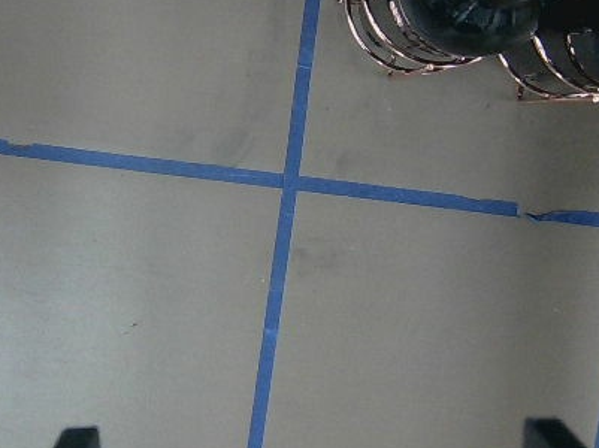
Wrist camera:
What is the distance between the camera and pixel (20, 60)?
around 43.9 cm
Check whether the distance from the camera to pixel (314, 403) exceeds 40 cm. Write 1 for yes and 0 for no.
1
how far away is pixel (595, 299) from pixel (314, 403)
around 20.4 cm
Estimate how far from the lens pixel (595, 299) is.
around 48.5 cm
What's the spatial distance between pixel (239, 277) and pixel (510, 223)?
around 18.5 cm
